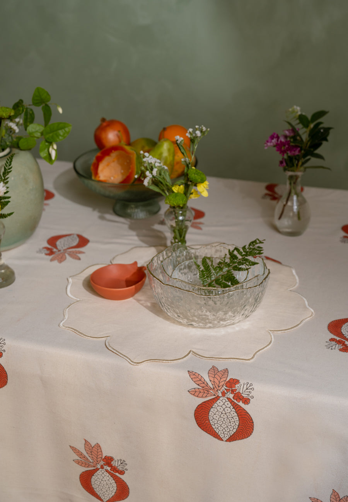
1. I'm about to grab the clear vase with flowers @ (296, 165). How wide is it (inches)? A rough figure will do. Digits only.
5
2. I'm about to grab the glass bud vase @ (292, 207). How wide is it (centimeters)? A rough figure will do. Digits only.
6
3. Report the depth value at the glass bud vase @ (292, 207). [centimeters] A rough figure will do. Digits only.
124
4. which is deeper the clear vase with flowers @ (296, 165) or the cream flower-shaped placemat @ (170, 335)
clear vase with flowers
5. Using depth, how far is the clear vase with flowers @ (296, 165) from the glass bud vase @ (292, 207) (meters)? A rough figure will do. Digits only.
0.08
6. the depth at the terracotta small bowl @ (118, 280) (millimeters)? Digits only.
1100
